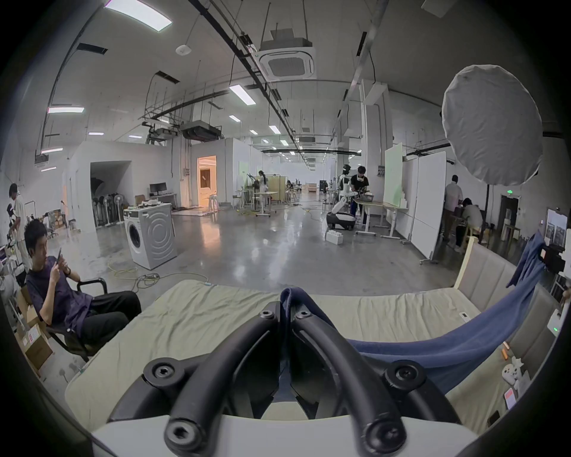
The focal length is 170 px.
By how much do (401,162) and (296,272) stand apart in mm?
3240

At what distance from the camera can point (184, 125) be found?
193.01 inches

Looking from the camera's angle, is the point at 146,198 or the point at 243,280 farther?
the point at 146,198

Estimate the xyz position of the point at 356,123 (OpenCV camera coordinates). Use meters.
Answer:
(2.836, -4.243, 5.559)

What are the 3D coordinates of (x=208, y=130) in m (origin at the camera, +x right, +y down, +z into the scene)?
(-2.999, -3.844, 5.419)

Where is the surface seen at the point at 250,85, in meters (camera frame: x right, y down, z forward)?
(-0.894, -3.666, 3.246)

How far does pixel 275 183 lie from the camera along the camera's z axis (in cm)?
672.9

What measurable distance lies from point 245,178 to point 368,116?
5.533 m

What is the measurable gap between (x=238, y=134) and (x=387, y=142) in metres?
6.201

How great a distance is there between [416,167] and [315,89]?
4754 mm

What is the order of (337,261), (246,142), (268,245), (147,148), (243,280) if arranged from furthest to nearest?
(246,142), (147,148), (268,245), (337,261), (243,280)

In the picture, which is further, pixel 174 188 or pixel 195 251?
pixel 174 188

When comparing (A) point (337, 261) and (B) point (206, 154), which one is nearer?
(A) point (337, 261)

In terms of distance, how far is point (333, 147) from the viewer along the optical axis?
263.31 inches

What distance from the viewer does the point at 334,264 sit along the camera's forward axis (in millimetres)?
2328

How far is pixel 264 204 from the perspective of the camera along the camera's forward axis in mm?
6484

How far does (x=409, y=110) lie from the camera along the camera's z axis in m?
4.404

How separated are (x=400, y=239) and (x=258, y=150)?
21.141ft

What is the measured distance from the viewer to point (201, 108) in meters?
5.134

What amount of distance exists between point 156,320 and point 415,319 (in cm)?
131.9

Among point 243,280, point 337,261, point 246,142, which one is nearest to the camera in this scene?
point 243,280

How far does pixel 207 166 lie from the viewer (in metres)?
6.602

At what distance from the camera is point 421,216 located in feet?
8.101
